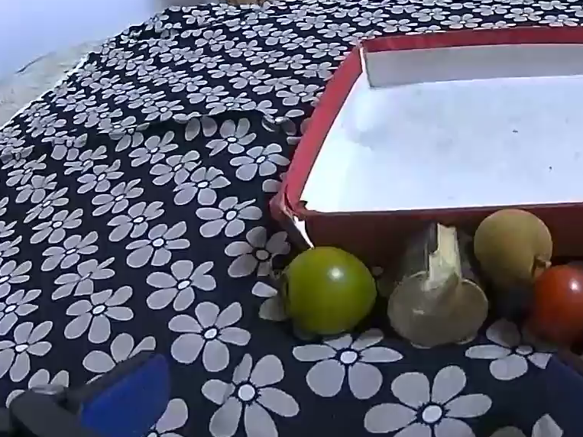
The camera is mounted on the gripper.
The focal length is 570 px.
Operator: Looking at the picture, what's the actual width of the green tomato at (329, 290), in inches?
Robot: about 1.3 in
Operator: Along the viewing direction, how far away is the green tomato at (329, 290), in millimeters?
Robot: about 200 mm
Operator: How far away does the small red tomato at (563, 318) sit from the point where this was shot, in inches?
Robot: about 7.2 in
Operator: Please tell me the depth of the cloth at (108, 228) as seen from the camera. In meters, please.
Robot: about 0.302 m
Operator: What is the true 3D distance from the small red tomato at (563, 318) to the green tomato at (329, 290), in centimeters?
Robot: about 8.2 cm
